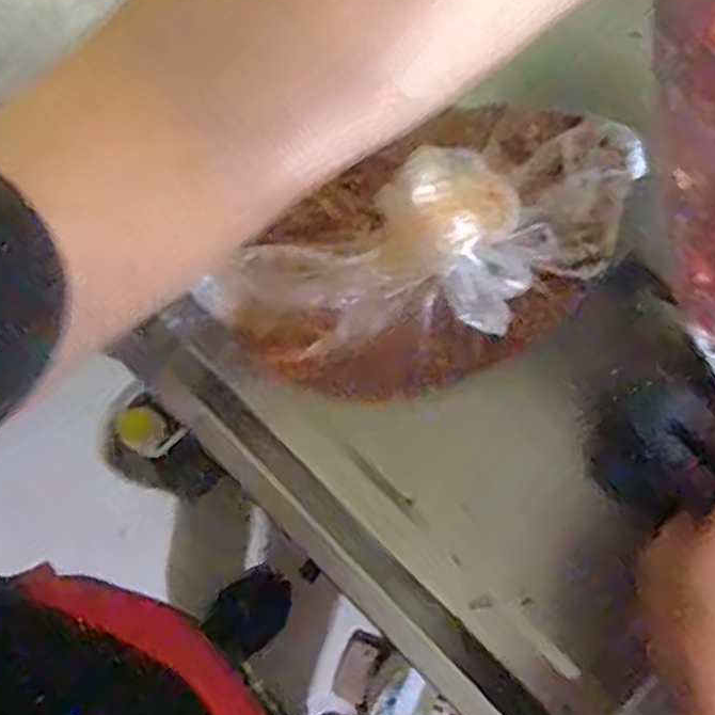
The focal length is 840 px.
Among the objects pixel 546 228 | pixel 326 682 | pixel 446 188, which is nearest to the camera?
pixel 446 188

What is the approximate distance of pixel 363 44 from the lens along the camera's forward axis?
25.8cm

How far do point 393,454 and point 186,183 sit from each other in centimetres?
20.4

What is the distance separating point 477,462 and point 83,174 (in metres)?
0.241

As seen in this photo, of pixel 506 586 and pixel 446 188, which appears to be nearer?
pixel 446 188

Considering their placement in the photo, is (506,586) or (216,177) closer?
(216,177)

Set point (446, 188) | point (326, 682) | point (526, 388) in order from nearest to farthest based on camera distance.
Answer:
point (446, 188), point (526, 388), point (326, 682)

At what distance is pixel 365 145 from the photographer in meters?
0.283

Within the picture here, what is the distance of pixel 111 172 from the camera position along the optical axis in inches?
10.41

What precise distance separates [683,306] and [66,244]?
0.218 meters

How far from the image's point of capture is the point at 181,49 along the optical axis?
258 millimetres

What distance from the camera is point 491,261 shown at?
0.352 m

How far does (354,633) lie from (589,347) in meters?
1.006

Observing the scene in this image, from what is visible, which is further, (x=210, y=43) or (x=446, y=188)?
(x=446, y=188)

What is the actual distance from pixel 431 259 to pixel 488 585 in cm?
16.4

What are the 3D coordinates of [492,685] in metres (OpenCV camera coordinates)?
(0.063, 0.154, 0.391)

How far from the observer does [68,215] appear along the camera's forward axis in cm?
26.3

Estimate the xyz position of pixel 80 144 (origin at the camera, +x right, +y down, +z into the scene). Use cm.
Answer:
(-8.6, -6.6, 26.0)

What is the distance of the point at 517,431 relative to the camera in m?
0.416

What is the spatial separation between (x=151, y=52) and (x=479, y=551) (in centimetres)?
27.1

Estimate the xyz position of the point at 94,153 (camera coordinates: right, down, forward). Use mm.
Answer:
(-83, -64, 262)

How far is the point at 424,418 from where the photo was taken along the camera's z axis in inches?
16.85

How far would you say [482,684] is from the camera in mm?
393
